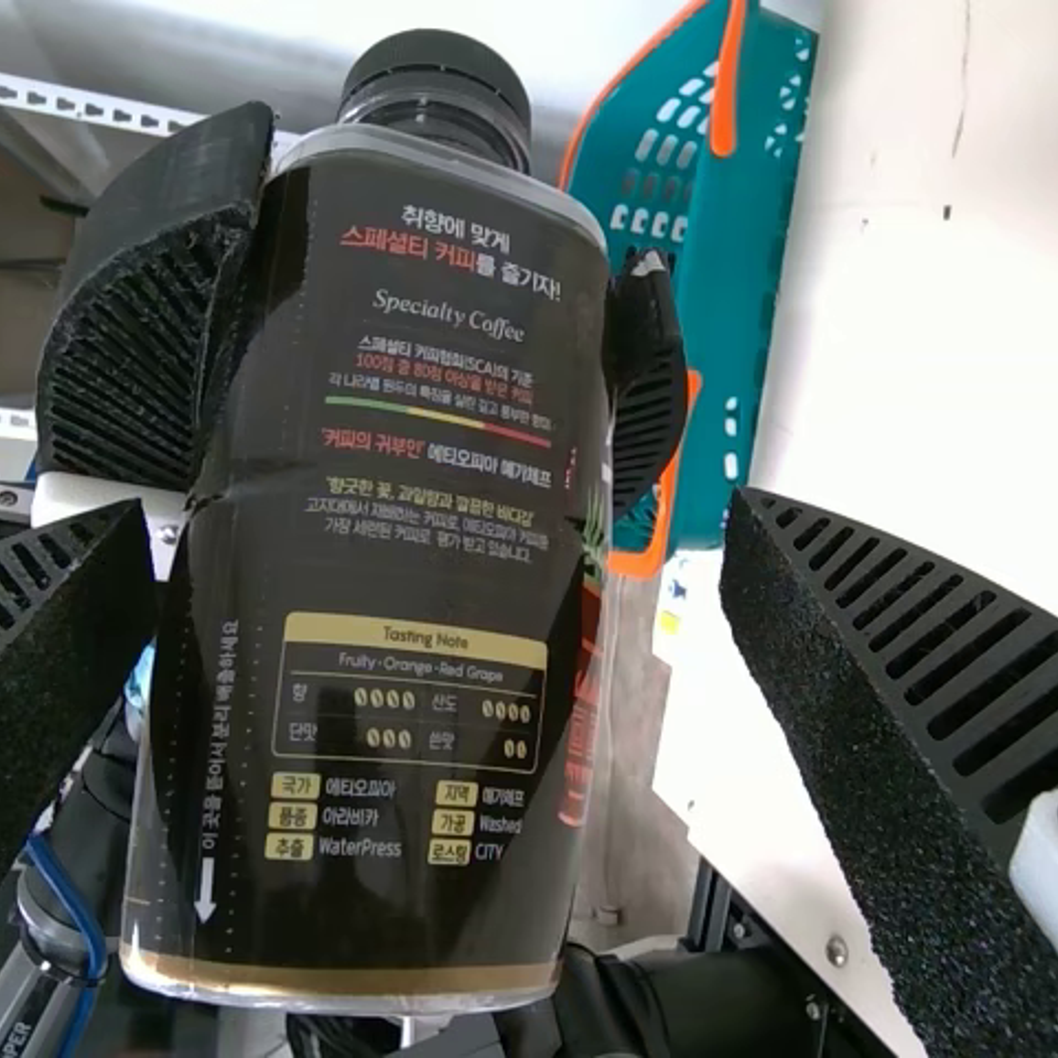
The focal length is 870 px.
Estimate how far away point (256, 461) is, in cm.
9.9
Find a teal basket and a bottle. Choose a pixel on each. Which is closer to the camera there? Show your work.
Teal basket: pixel (642, 166), depth ~ 73.7 cm
Bottle: pixel (358, 816), depth ~ 9.2 cm
Compare the depths: 9.2 < 73.7
Closer to the camera: bottle
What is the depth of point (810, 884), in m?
0.452
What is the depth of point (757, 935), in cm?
49.7
